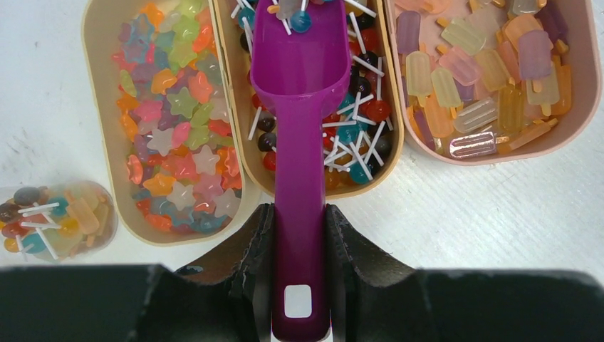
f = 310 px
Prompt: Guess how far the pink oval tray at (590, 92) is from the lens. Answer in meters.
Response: Maybe 0.163 m.

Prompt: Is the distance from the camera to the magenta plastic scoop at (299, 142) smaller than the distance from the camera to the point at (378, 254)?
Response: nope

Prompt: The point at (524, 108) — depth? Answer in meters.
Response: Maybe 0.184 m.

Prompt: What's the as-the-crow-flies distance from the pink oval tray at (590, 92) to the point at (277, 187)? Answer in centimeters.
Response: They're about 17.4 cm apart.

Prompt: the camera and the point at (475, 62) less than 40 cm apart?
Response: yep

